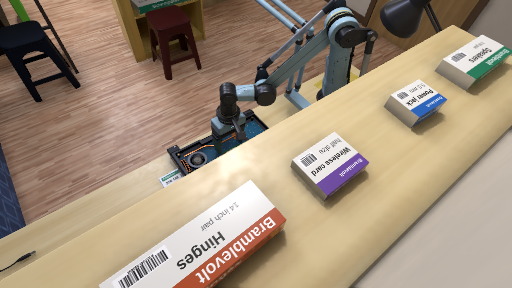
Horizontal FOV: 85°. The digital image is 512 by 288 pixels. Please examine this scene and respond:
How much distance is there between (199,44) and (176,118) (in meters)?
0.95

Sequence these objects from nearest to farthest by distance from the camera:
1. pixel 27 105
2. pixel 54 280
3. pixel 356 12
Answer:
pixel 54 280 → pixel 27 105 → pixel 356 12

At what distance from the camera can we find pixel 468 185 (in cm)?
31.2

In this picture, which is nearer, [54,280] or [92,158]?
[54,280]

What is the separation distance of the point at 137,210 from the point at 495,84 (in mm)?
694

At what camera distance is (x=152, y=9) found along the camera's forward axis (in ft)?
7.50

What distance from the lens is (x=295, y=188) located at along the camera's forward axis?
0.40 meters

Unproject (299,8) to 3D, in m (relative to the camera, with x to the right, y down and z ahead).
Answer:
(0.500, -1.558, 3.236)

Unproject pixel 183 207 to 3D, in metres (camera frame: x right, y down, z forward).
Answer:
(-0.096, 0.084, 0.372)

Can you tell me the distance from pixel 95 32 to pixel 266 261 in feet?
10.22

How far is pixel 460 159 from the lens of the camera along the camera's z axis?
0.45 meters

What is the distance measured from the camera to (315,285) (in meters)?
0.33

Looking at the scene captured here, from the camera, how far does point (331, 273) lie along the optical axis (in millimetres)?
336

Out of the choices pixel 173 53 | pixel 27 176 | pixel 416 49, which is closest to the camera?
pixel 416 49

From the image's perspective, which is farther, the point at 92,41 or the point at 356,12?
the point at 356,12

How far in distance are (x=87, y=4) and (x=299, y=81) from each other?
3.08 metres

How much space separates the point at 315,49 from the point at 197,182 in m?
0.47

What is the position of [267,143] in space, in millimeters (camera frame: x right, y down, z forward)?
(18, -1, 442)

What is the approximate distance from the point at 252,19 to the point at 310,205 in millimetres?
3018

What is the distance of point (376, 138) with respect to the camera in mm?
462

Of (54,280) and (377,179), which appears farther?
(377,179)

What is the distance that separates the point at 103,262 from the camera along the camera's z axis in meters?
0.33

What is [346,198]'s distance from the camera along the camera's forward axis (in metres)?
0.40
